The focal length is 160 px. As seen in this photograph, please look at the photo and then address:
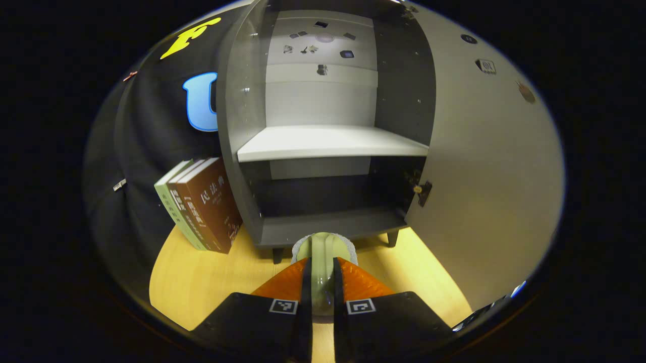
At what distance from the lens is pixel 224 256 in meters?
0.361

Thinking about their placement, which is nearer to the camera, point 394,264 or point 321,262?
point 321,262

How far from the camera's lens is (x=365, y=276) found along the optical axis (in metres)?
0.092

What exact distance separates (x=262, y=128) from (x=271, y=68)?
0.233 m

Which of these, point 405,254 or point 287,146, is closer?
point 287,146

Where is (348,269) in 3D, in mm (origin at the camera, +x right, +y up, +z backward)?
(20, -73, -104)

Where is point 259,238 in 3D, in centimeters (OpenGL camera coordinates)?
(-12.3, -12.3, -28.3)

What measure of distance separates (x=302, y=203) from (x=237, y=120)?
265mm

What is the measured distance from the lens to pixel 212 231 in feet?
1.123

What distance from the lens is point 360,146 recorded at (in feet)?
0.764

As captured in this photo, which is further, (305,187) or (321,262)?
(305,187)

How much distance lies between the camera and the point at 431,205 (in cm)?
25.1

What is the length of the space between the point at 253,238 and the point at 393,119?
1.578 feet

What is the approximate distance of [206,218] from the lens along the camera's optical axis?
12.79 inches

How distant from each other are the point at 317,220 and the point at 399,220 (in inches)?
7.50

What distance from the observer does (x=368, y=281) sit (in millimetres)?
85

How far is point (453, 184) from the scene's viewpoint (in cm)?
19.8

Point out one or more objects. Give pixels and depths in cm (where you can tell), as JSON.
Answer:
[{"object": "cabinet", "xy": [323, 145], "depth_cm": 23.0}, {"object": "wooden worktop", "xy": [202, 282]}, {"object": "black cloth wall", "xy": [147, 131]}]
